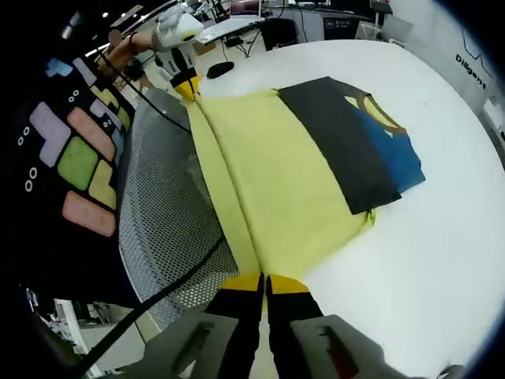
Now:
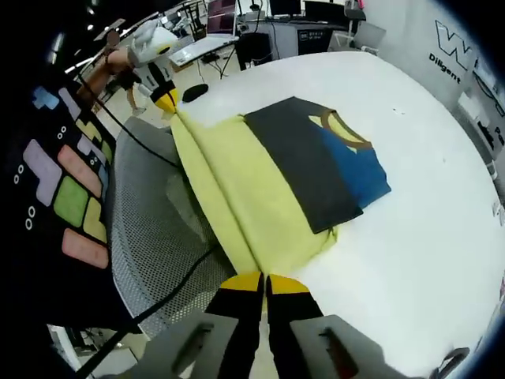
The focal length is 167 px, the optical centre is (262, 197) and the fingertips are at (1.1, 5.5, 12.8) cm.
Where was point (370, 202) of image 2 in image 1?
[406, 188]
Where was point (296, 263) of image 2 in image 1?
[332, 245]
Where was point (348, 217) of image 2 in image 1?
[387, 200]
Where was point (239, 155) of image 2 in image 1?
[270, 128]
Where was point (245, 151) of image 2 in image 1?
[276, 125]
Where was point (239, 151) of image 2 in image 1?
[270, 124]
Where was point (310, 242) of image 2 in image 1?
[349, 222]
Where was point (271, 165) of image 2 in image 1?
[307, 139]
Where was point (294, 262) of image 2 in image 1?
[329, 245]
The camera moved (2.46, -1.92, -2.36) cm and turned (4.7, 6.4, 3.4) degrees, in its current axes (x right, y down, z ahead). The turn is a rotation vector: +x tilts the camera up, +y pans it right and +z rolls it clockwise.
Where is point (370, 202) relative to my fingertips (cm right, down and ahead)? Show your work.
In image 1: (406, 188)
Lens distortion: too large to triangulate
Depth by eye ~ 25.6 cm
Right of the camera ~ 19.4 cm
Down from the camera ~ 0.9 cm
From the fingertips = (right, down, depth) - fingertips = (19.4, 0.9, 25.6) - (1.1, 5.5, 12.8) = (18.3, -4.6, 12.8) cm
Between the fingers? no
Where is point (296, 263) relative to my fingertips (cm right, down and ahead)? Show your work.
In image 1: (332, 245)
Lens distortion: too large to triangulate
Depth by eye ~ 23.2 cm
Right of the camera ~ 5.0 cm
Down from the camera ~ 9.7 cm
From the fingertips = (right, down, depth) - fingertips = (5.0, 9.7, 23.2) - (1.1, 5.5, 12.8) = (3.9, 4.2, 10.4) cm
Between the fingers? no
